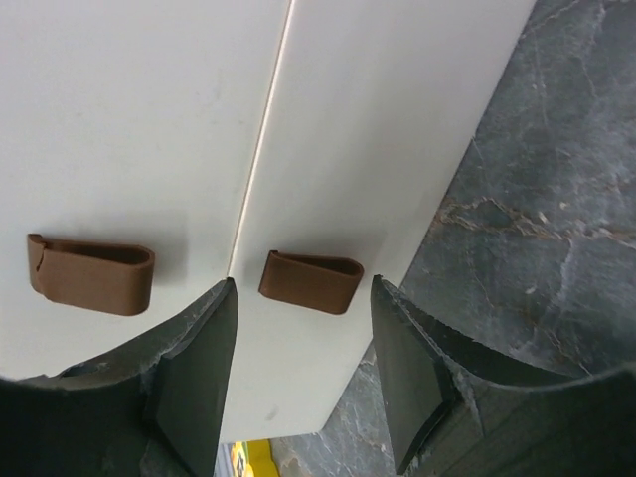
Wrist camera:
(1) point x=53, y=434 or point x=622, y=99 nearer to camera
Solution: Point x=53, y=434.
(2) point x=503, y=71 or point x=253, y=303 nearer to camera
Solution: Point x=503, y=71.
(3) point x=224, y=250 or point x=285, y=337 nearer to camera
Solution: Point x=224, y=250.
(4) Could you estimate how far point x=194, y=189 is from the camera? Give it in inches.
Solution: ~5.2 in.
